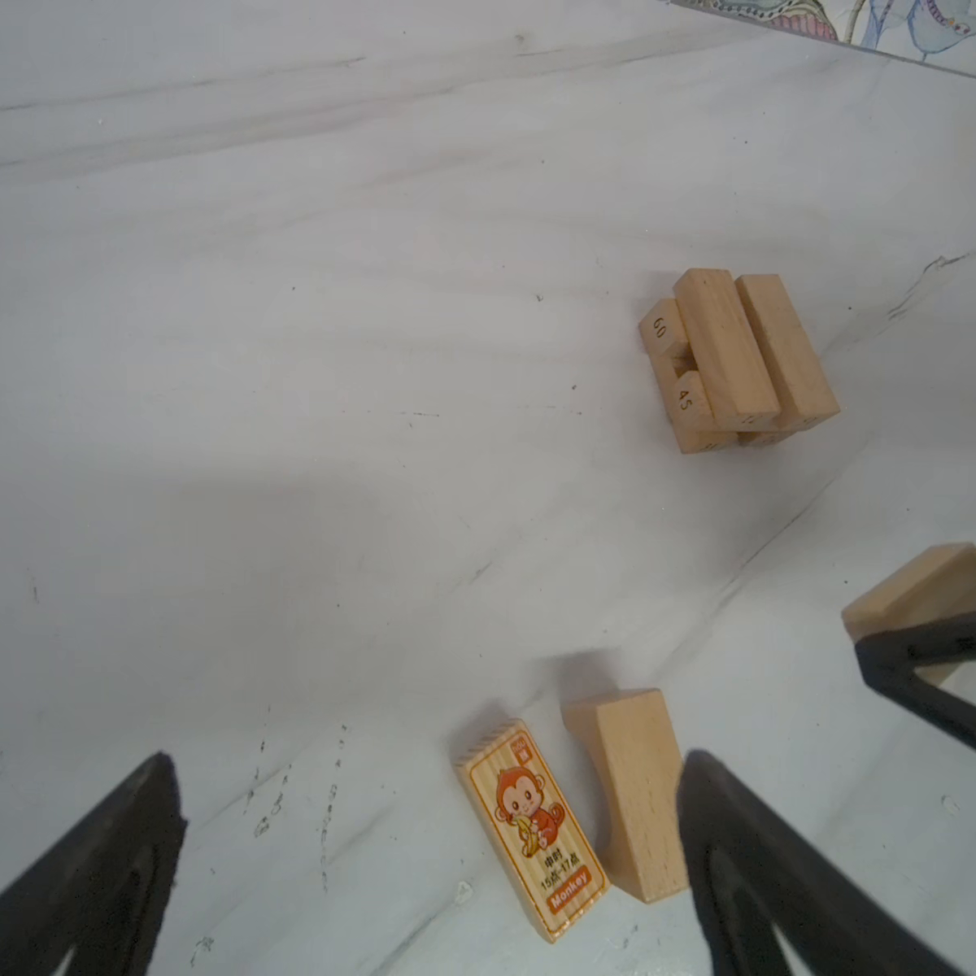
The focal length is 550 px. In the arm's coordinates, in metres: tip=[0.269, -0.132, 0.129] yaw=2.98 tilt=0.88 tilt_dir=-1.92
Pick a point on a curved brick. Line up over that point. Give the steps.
Curved brick: at (629, 795)
Where the gripper would land: (355, 751)
Gap right in the picture ≈ 0.093 m
Gap up in the picture ≈ -0.013 m
Picture right, in the arm's axes = (cos(yaw), sin(yaw)) = (cos(2.98), sin(2.98)) = (-0.987, 0.161)
Picture up, in the arm's axes = (-sin(yaw), cos(yaw)) = (-0.161, -0.987)
Move = gap right · picture right + gap up · picture up = 0.093 · (-0.987, 0.161) + (-0.013) · (-0.161, -0.987) = (-0.090, 0.028) m
Goal = tip + move = (0.269, -0.132) + (-0.090, 0.028) = (0.179, -0.104) m
Length of the move = √((-0.090)² + 0.028²) = 0.094 m
Lined up to begin with (within 0.02 m)? 0.094 ≥ 0.02, so no
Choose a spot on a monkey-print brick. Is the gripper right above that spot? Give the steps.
Monkey-print brick: at (533, 833)
Where the gripper would land: (355, 751)
Gap right in the picture ≈ 0.063 m
Gap up in the picture ≈ -0.025 m
Picture right, in the arm's axes = (cos(yaw), sin(yaw)) = (cos(2.98), sin(2.98)) = (-0.987, 0.161)
Picture up, in the arm's axes = (-sin(yaw), cos(yaw)) = (-0.161, -0.987)
Move = gap right · picture right + gap up · picture up = 0.063 · (-0.987, 0.161) + (-0.025) · (-0.161, -0.987) = (-0.058, 0.035) m
Goal = tip + move = (0.269, -0.132) + (-0.058, 0.035) = (0.211, -0.097) m
Length of the move = √((-0.058)² + 0.035²) = 0.068 m
Lined up (within 0.02 m)? 0.068 ≥ 0.02, so no
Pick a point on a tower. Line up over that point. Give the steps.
Tower: at (736, 363)
Where the gripper would land: (355, 751)
Gap right in the picture ≈ 0.164 m
Gap up in the picture ≈ 0.151 m
Picture right, in the arm's axes = (cos(yaw), sin(yaw)) = (cos(2.98), sin(2.98)) = (-0.987, 0.161)
Picture up, in the arm's axes = (-sin(yaw), cos(yaw)) = (-0.161, -0.987)
Move = gap right · picture right + gap up · picture up = 0.164 · (-0.987, 0.161) + 0.151 · (-0.161, -0.987) = (-0.186, -0.123) m
Goal = tip + move = (0.269, -0.132) + (-0.186, -0.123) = (0.083, -0.255) m
Length of the move = √((-0.186)² + (-0.123)²) = 0.223 m
Lined up to begin with (within 0.02 m)? 0.223 ≥ 0.02, so no
